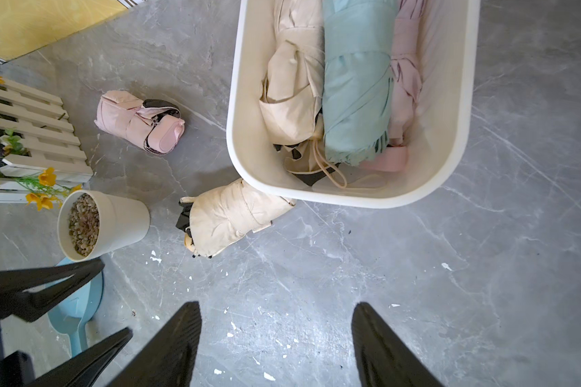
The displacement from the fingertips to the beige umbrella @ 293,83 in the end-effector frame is 2 centimeters to the right, 7 centimeters up and 15 centimeters forward.
